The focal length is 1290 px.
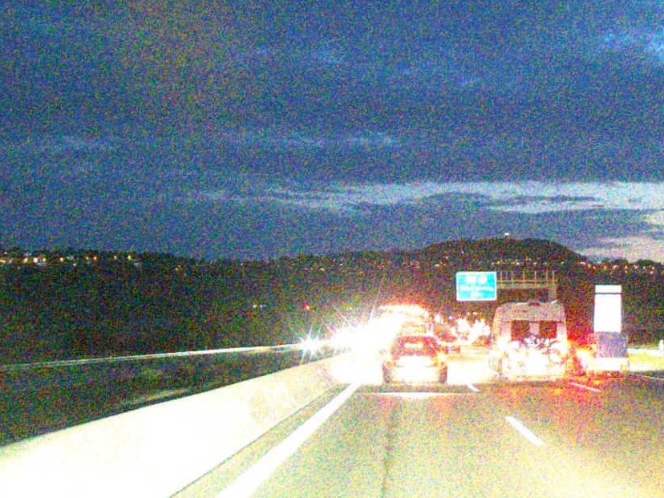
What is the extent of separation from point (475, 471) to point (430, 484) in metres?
1.18

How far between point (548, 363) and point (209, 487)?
25345 mm

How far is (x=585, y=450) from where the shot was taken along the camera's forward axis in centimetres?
1690

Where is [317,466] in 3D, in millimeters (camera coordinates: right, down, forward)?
(-161, 2393, 14904)

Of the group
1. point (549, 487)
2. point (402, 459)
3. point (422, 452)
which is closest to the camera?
point (549, 487)

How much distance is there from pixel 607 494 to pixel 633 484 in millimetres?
780

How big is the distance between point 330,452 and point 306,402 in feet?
35.9

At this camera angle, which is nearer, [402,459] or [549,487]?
[549,487]

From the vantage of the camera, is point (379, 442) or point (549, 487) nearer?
point (549, 487)

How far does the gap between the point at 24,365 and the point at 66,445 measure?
222 ft

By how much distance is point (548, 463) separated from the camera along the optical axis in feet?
50.0

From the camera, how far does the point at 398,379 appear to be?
33.2 metres

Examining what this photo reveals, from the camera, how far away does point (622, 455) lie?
52.9 feet

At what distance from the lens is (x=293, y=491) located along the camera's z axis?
41.4 ft

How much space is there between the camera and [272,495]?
12.3m

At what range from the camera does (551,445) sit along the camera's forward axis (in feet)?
57.4

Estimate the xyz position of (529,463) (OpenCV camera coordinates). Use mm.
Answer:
(2374, 2451, 15324)

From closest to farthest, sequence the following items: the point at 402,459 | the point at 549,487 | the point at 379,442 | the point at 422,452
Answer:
the point at 549,487 → the point at 402,459 → the point at 422,452 → the point at 379,442

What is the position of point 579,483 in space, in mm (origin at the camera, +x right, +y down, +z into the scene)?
(2544, 2306, 13077)

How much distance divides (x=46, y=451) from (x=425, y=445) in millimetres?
9381

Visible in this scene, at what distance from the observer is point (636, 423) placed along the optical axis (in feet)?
71.3

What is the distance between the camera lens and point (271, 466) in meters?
15.0

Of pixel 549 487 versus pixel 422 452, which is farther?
pixel 422 452
